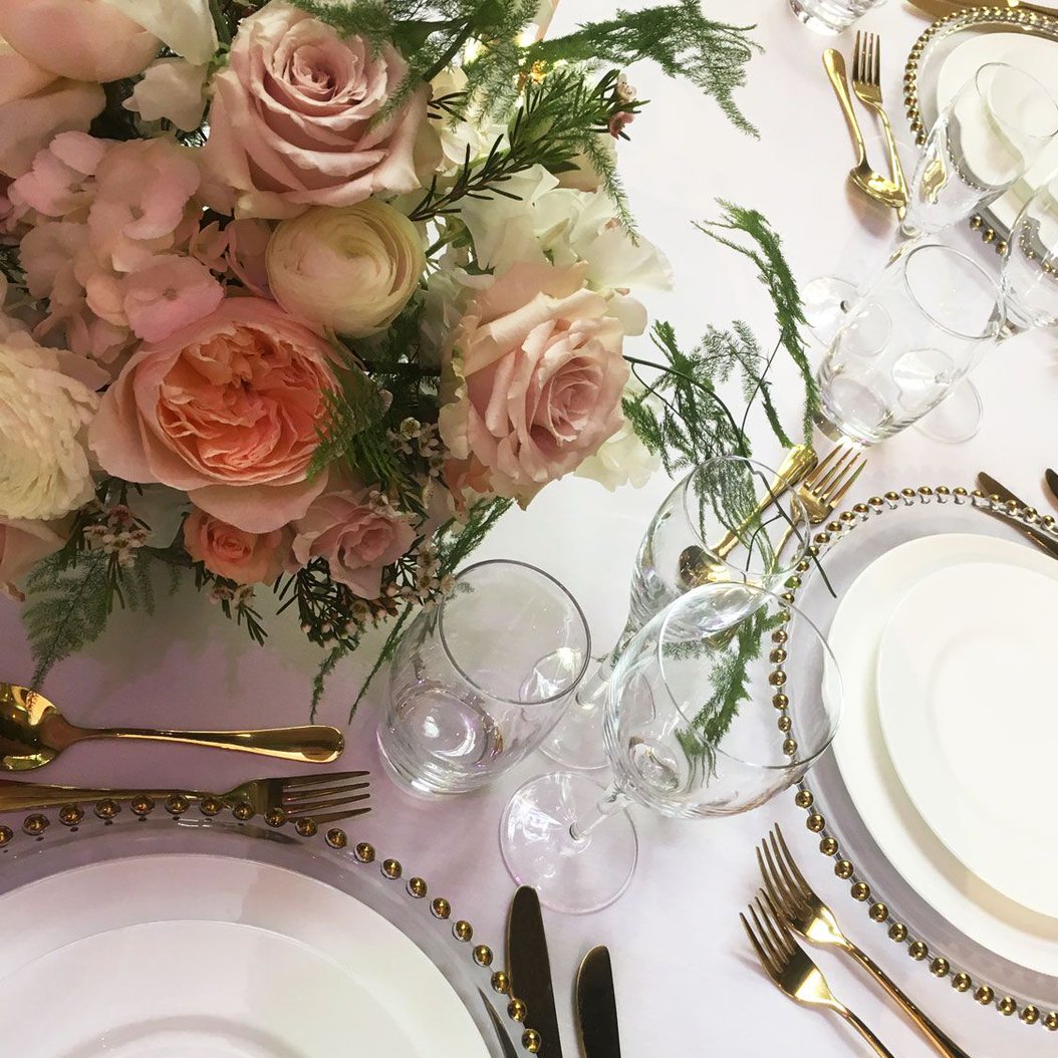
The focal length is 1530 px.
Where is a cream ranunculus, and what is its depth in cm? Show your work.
Location: (345, 266)
Endpoints: (267, 272), (426, 259)
Size in pixels = sqrt((426 - 267)^2 + (272 - 259)^2) = 160 px
Actual size ≈ 5.8 cm
Depth = focal length * actual size / size in pixels = 1530 * 5.8 / 160 = 55.5 cm
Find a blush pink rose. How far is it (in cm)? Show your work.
Location: (223, 414)
Endpoints: (92, 450), (331, 384)
Size in pixels = sqrt((331 - 92)^2 + (450 - 384)^2) = 248 px
Actual size ≈ 9.1 cm
Depth = focal length * actual size / size in pixels = 1530 * 9.1 / 248 = 56.1 cm
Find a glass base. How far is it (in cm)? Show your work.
Location: (562, 853)
Endpoints: (519, 787), (614, 899)
Size in pixels = sqrt((614 - 519)^2 + (899 - 787)^2) = 147 px
Actual size ≈ 7.1 cm
Depth = focal length * actual size / size in pixels = 1530 * 7.1 / 147 = 73.9 cm
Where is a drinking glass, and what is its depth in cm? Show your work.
Location: (682, 737)
Endpoints: (520, 881), (807, 621)
Size in pixels = sqrt((807 - 520)^2 + (881 - 621)^2) = 387 px
Actual size ≈ 18.2 cm
Depth = focal length * actual size / size in pixels = 1530 * 18.2 / 387 = 72.0 cm
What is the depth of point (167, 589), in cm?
71.6
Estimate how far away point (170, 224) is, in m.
0.55
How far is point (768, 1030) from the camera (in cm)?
72.0
